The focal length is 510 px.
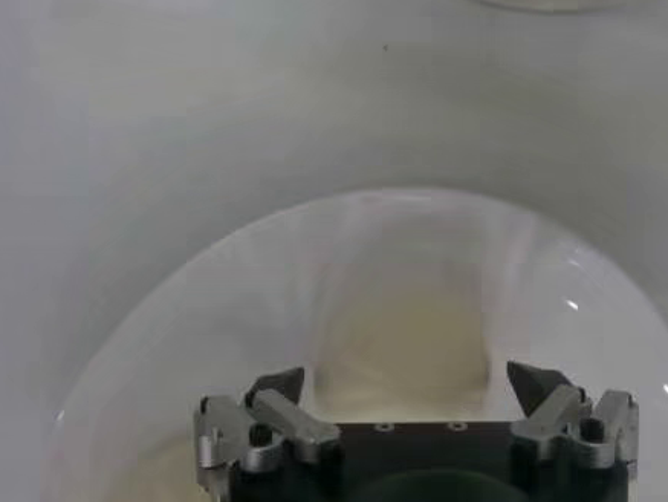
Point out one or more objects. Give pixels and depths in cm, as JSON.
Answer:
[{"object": "steamer", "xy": [398, 345], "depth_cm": 23.5}]

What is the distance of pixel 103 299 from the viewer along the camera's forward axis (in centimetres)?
23.3

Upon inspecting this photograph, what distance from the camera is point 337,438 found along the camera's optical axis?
151mm

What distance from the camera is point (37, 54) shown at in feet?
0.751

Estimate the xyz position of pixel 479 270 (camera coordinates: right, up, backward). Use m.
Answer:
(0.067, -0.009, -0.227)

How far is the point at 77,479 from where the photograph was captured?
217 millimetres

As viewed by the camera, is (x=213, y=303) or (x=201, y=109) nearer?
(x=213, y=303)

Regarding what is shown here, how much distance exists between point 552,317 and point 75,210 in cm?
22.3

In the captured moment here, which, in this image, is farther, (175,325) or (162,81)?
(162,81)

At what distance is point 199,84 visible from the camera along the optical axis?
23.3 centimetres

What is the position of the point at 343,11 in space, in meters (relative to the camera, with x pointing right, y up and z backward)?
(0.005, 0.111, -0.237)

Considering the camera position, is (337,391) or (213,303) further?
(337,391)

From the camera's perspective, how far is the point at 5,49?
0.228 metres

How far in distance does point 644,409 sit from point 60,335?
27.6 cm

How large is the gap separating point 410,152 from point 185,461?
175 mm

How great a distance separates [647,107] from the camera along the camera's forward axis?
248 mm

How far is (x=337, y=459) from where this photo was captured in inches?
5.86

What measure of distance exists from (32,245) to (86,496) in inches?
4.28
